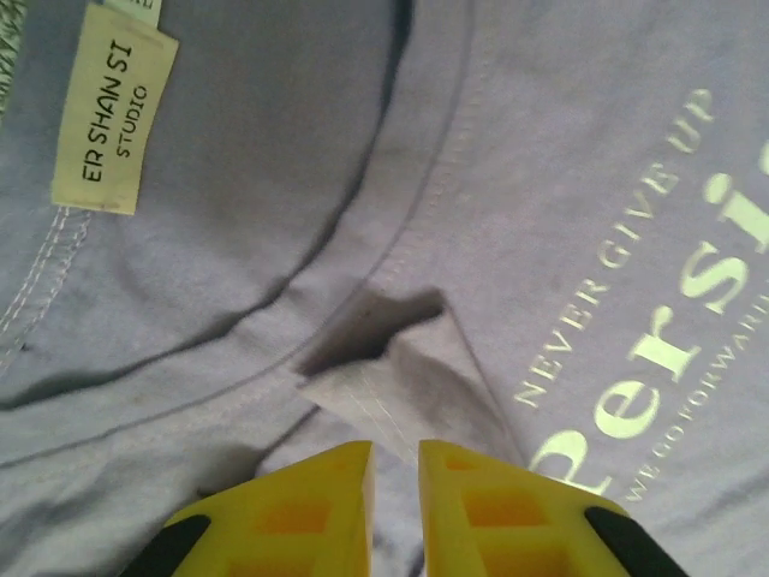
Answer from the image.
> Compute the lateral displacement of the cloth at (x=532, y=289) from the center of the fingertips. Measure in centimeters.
right 4.5
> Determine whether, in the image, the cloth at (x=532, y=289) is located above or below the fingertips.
above
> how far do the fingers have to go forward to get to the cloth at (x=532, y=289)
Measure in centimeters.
6.8
